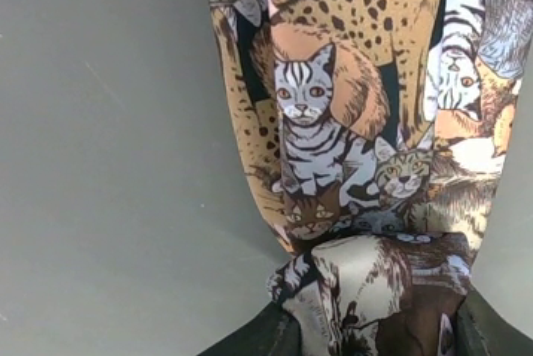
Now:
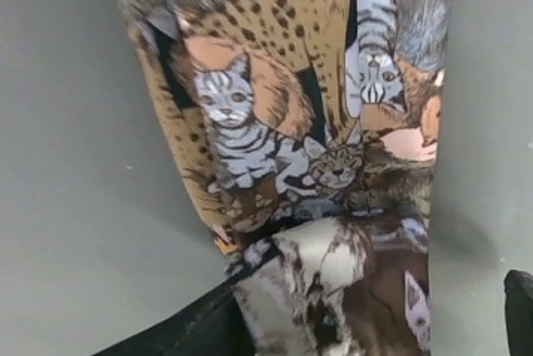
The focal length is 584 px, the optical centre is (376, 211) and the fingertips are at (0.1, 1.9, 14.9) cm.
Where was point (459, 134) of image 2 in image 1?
[521, 181]
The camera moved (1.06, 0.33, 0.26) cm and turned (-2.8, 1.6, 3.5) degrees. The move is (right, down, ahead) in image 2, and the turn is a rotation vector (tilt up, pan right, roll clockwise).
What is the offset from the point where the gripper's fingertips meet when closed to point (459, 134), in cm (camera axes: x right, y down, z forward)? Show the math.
In image 1: (521, 181)
Lens distortion: small
Without the rotation = (521, 181) rotated by (2.8, -1.6, -3.5) degrees = (501, 144)
Disparity in x = 501 - 459 = 42 px
Pixels from centre = 501 - 376 = 125 px
Depth = (focal length · move right - pixels from centre · move ahead) / disparity = (584 · 1.06 - 125 · 0.26) / 42 = (619.04 - 32.5) / 42 = 586.54 / 42 = 14.0 cm
Right of the camera = (x - centre x) · depth / focal length = (459 - 376) · 14.0 / 584 = 2.0 cm
Down from the camera = (y - centre y) · depth / focal length = (134 - 211) · 14.0 / 584 = -1.8 cm
Offset = (right, down, depth) - fingertips = (2.0, -1.8, 14.0) - (0.1, 1.9, 14.9) = (1.9, -3.7, -0.9) cm
If I closed now, would that point be between the fingertips? no
